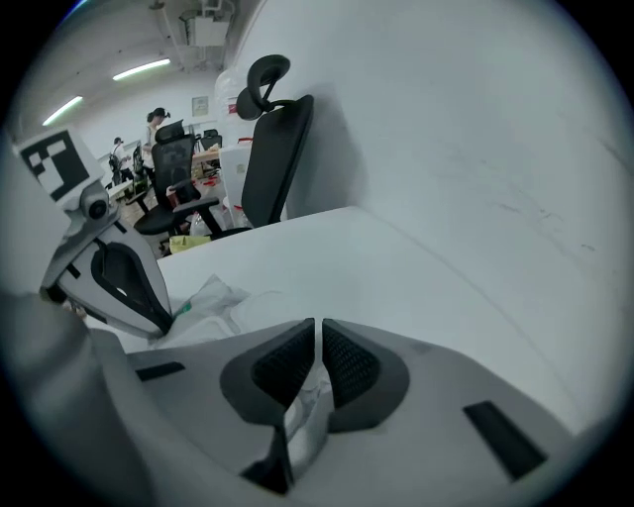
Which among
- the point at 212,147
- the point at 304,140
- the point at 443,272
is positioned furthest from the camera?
the point at 212,147

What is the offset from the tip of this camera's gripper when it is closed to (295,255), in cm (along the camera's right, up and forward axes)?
(-2.7, 4.3, 11.3)

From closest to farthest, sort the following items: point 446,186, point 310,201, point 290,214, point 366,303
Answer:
point 366,303 < point 446,186 < point 310,201 < point 290,214

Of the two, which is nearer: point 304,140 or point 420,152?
point 420,152

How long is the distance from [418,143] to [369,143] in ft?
0.375

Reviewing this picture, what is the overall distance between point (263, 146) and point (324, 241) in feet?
1.536

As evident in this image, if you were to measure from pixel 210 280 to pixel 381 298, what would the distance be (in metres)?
0.201

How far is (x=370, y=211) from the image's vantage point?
13.84 inches

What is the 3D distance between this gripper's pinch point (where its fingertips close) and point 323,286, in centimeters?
7.9

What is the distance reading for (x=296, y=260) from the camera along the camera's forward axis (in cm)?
21.2

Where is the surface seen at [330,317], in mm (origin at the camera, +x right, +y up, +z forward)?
(13, -74, 155)

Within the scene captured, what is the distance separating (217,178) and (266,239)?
66.43 inches

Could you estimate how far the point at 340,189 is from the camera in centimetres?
41.8

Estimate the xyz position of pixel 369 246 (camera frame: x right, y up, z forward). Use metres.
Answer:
(0.089, 0.006, 0.252)

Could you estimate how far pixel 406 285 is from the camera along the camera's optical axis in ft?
0.635

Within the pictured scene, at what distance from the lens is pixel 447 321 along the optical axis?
0.152 metres

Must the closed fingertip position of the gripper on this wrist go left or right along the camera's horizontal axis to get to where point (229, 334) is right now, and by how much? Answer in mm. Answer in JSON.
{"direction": "left", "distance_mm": 62}

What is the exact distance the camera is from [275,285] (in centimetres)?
17.8

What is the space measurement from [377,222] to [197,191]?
1.532m

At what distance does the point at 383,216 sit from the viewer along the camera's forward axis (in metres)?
0.324

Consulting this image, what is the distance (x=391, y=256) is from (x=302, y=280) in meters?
0.153

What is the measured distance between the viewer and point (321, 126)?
1.262 feet

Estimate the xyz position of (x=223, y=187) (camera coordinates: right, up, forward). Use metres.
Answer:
(-1.009, 0.654, 1.358)

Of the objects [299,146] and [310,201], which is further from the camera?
[310,201]

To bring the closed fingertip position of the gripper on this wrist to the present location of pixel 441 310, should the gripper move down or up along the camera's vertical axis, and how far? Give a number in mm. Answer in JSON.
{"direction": "down", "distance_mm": 32}

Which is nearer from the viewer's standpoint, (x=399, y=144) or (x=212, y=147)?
(x=399, y=144)

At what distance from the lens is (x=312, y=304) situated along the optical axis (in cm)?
16.5
